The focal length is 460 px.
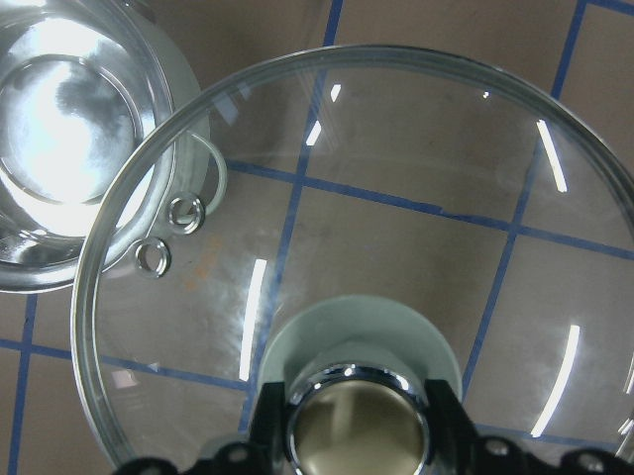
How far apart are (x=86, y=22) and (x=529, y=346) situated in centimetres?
52.0

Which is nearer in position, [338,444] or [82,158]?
[338,444]

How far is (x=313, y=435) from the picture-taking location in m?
0.13

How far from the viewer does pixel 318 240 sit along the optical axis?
446 mm

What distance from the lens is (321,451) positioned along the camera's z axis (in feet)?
0.42

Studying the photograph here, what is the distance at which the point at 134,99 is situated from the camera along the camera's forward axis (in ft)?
1.31

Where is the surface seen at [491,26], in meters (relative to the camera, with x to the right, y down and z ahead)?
(0.167, -0.206, 0.452)

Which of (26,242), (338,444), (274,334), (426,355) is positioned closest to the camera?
(338,444)

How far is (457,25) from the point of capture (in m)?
0.45

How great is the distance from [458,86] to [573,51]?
0.36 metres

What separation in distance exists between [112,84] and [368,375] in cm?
37.7

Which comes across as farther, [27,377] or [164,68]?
[27,377]

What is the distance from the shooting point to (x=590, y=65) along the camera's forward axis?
465 millimetres

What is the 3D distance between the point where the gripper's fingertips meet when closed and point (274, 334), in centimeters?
4.1

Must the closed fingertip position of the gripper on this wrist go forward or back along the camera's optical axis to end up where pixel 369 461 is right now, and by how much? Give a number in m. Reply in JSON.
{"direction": "back", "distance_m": 0.032}

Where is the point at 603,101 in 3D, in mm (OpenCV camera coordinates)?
(291, -138, 473)

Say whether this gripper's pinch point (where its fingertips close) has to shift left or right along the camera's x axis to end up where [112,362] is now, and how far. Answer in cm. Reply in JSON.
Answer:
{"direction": "left", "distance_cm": 10.4}

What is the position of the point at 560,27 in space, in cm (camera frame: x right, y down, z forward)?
(23.7, -20.8, 45.6)

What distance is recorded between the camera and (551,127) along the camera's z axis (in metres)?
0.19

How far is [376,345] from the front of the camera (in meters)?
0.15

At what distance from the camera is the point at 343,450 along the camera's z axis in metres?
0.13

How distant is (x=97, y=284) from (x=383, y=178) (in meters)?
0.32

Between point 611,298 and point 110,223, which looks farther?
point 611,298

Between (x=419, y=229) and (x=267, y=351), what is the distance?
13.32 inches

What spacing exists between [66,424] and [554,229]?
1.840ft

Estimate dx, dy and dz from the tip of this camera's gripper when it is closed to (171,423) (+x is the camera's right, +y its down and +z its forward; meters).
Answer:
(-0.084, 0.031, 0.060)

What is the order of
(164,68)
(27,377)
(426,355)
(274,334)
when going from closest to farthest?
(426,355), (274,334), (164,68), (27,377)
